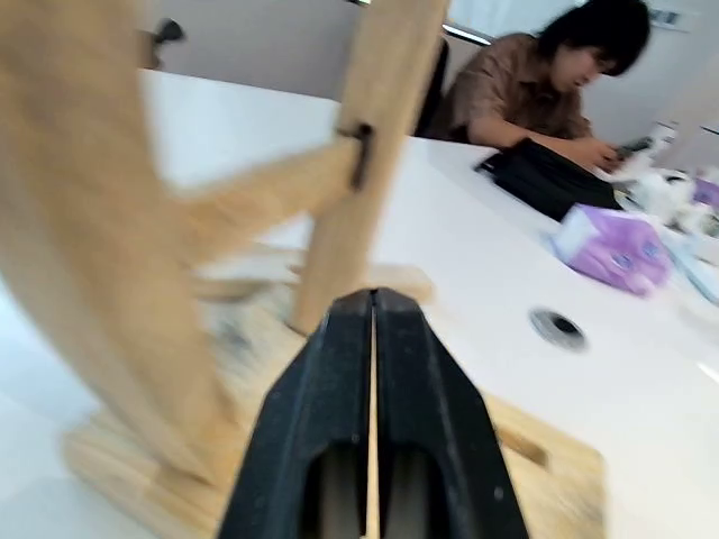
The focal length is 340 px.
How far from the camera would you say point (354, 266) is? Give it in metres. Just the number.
0.192
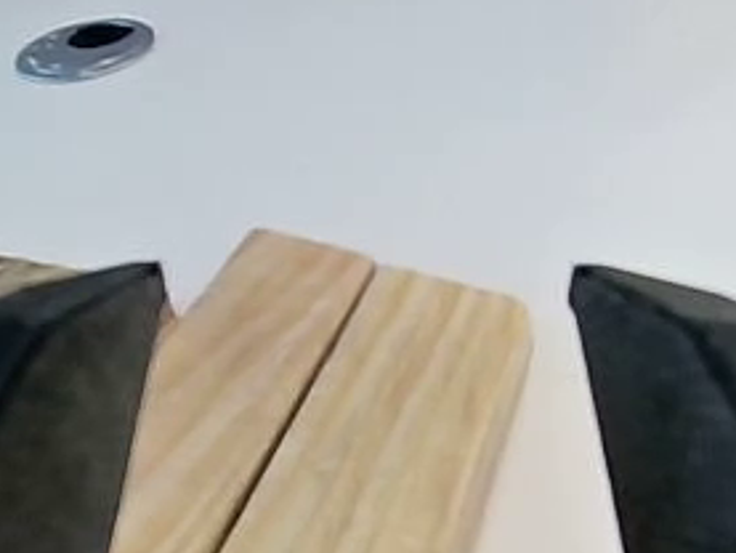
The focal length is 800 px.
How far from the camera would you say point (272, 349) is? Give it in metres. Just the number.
0.165
